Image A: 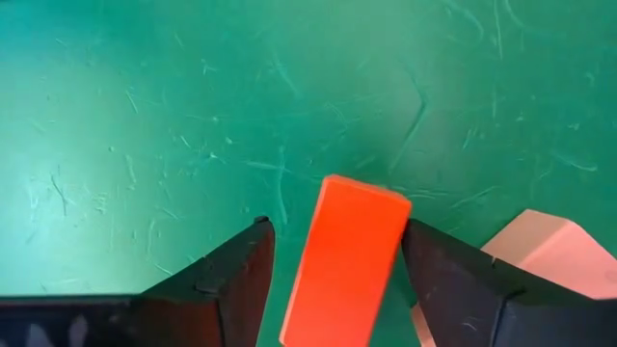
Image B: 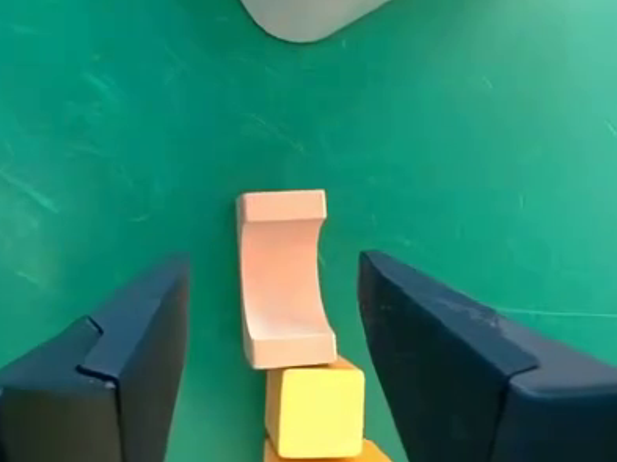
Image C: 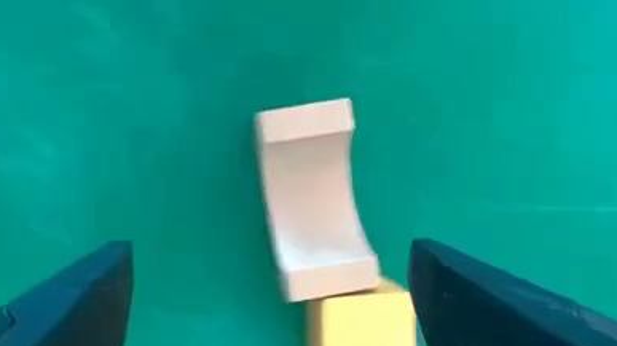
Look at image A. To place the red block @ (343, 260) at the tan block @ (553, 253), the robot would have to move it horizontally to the right in the image.
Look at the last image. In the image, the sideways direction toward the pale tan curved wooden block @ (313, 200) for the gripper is right.
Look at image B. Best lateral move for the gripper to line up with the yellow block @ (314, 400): right.
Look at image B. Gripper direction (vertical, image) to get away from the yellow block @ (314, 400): up.
